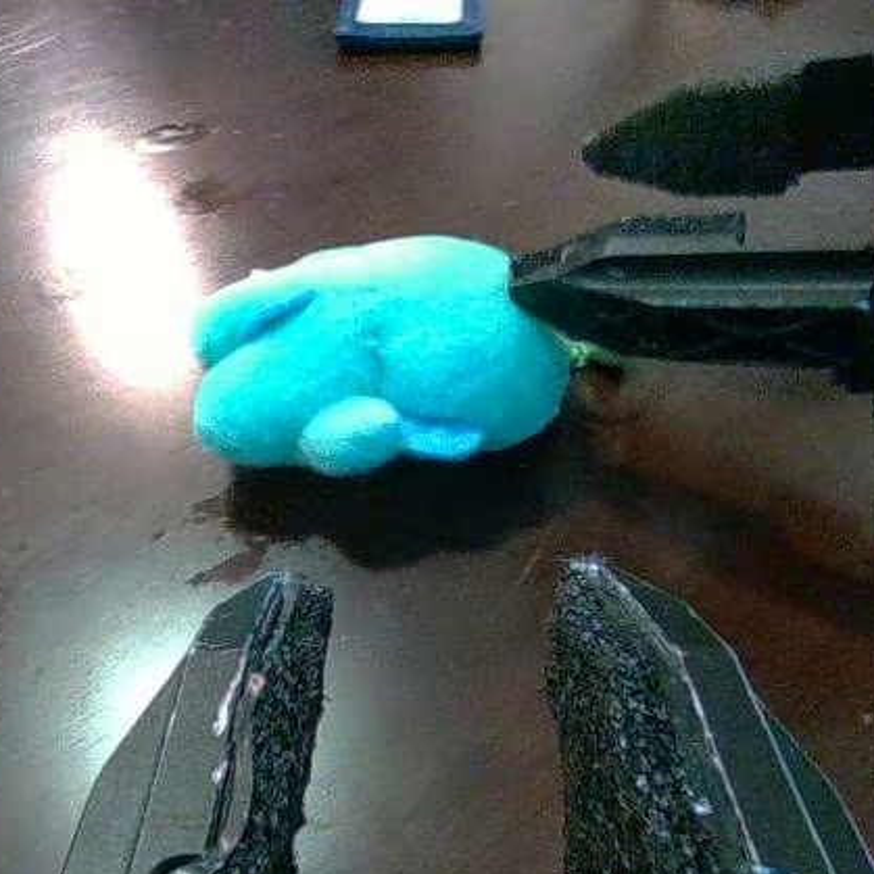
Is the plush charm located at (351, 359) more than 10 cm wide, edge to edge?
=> No.
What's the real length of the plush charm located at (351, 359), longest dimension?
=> Approximately 8.4 cm.
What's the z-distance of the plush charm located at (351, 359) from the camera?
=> Approximately 19.6 cm.
